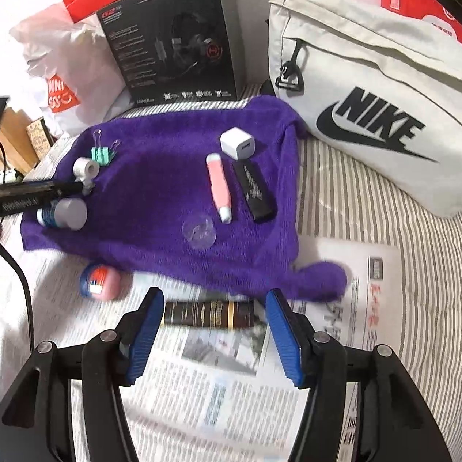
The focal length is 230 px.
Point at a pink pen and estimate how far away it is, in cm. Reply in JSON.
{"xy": [221, 197], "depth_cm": 21.0}
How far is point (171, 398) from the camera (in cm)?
14.1
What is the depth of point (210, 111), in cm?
26.0
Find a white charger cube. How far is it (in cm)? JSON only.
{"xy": [238, 144], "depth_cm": 22.6}
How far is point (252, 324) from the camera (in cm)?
16.0
